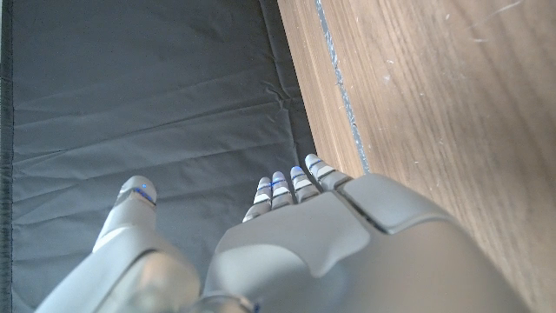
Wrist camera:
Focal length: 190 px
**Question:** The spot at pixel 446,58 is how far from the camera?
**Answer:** Roughly 11.5 centimetres.

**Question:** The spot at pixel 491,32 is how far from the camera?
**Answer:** Roughly 9.2 centimetres.

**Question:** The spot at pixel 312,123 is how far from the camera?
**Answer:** Roughly 49.0 centimetres.

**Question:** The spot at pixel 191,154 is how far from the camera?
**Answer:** Roughly 51.6 centimetres.

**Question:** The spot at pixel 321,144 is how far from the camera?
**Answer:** Roughly 45.1 centimetres.

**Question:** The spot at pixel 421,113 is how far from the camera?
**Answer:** Roughly 14.3 centimetres.

